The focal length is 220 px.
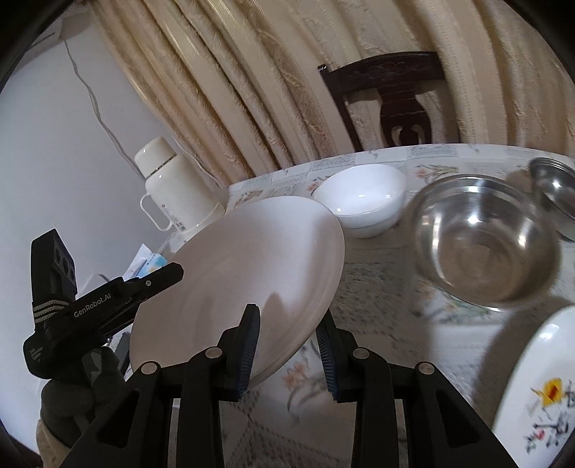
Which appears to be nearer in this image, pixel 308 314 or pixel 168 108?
pixel 308 314

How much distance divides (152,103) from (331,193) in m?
1.05

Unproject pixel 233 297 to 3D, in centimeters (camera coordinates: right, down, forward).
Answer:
(-4.8, 3.8, 18.4)

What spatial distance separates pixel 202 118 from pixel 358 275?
81.8 centimetres

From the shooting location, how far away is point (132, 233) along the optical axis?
83.3 centimetres

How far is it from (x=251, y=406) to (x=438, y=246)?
0.23m

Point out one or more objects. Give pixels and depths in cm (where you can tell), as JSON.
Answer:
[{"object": "white bowl", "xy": [359, 202], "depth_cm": 27.6}, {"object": "plain white plate", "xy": [234, 288], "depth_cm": 18.9}, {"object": "steel bowl", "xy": [485, 245]}, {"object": "flowered white dish", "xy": [539, 389]}, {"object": "cream thermos jug", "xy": [173, 191], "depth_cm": 39.5}]

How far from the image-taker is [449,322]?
14.2 cm

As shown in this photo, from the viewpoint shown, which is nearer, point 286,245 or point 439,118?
point 286,245

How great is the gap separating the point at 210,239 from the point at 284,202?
9.2cm

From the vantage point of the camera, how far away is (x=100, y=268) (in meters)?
0.70

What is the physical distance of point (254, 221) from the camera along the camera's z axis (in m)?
0.20

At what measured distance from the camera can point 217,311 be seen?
0.608 feet

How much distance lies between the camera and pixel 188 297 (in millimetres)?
206

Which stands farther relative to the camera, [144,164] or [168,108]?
[168,108]

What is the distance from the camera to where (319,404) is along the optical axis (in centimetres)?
14.7

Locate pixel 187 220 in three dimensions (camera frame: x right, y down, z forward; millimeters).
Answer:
(-217, -69, 436)

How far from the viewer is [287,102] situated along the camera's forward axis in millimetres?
550
